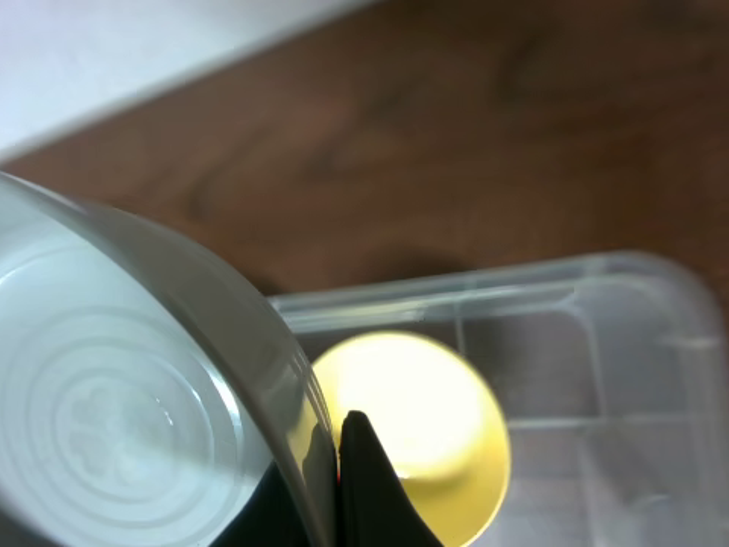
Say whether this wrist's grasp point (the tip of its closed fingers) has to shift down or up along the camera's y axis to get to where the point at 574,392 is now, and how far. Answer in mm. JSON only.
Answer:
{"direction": "down", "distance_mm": 35}

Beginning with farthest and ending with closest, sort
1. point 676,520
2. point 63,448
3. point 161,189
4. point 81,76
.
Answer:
point 161,189 > point 81,76 > point 676,520 > point 63,448

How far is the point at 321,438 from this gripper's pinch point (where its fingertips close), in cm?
1.4

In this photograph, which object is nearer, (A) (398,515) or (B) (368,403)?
(A) (398,515)

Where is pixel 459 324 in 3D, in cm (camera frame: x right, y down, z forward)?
(5.9, 3.2, 31.7)

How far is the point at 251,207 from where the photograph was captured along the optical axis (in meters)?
0.36

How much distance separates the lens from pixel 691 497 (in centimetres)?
28.0

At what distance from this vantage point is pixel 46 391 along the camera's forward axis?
111 mm

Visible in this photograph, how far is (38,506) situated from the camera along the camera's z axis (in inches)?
4.64

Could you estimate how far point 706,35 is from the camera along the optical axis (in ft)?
0.94

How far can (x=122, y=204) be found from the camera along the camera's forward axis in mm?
395

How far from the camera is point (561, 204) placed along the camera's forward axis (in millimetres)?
304

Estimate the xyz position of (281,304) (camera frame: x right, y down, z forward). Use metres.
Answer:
(-0.060, 0.022, 0.351)

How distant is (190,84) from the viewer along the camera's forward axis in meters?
0.38

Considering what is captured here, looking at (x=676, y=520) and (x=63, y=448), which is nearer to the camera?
(x=63, y=448)

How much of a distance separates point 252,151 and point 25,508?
288 millimetres

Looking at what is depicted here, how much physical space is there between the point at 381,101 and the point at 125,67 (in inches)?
7.50

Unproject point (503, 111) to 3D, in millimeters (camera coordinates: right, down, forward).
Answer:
(87, -102, 315)

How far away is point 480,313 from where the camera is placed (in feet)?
1.03

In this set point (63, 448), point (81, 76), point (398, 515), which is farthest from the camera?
point (81, 76)

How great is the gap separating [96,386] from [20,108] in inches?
13.75

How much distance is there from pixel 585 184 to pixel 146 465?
0.916ft

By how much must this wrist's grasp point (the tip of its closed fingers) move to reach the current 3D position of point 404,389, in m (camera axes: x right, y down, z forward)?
(0.031, 0.035, 0.205)

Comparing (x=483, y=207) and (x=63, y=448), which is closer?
(x=63, y=448)

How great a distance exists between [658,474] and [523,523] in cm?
8.0

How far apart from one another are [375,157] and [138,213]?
0.20m

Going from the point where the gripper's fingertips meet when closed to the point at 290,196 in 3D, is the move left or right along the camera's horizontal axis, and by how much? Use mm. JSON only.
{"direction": "left", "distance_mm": 46}
